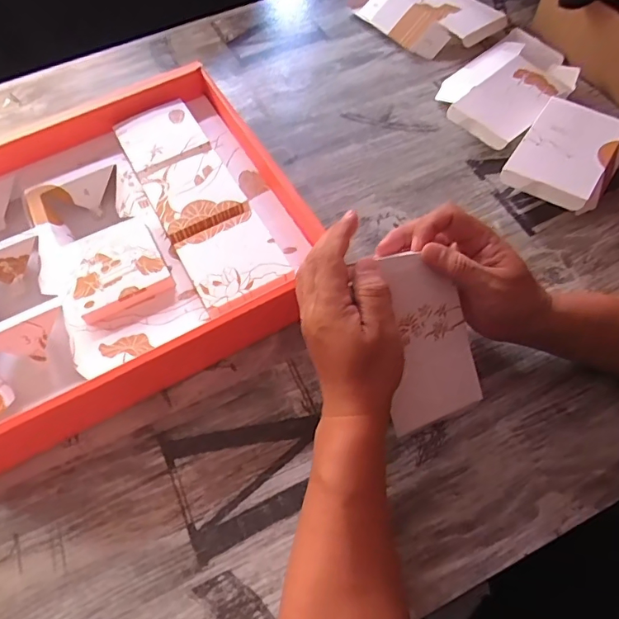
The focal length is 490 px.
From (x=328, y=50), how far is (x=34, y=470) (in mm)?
617

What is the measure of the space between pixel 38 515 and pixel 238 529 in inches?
6.62

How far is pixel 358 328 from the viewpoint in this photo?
1.098 ft

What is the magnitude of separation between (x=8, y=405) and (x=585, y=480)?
0.495 metres

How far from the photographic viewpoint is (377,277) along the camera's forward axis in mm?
348

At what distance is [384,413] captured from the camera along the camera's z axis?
0.344m

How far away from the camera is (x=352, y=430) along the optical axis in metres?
0.335

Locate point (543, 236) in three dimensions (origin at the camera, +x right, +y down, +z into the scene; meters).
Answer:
(0.247, -0.077, 0.514)

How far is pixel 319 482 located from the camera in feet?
1.104

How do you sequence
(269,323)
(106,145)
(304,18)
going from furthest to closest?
(304,18) → (106,145) → (269,323)

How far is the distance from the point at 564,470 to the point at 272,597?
10.02 inches

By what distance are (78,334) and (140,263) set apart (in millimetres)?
84

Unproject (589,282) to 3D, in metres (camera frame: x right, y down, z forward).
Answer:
(0.280, -0.027, 0.486)

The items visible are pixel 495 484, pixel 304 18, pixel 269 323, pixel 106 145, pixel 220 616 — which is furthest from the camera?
pixel 304 18

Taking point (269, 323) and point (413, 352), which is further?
point (269, 323)

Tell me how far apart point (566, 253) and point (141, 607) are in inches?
19.83

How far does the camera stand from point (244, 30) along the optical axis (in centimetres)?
71.8

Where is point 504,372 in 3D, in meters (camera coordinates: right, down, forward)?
(0.179, 0.058, 0.444)

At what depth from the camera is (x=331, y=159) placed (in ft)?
1.914

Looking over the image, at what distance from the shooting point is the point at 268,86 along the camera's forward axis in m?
0.651

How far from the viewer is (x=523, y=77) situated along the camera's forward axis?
61.2 cm

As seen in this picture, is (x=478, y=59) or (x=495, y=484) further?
(x=478, y=59)

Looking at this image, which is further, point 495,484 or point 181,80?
point 181,80
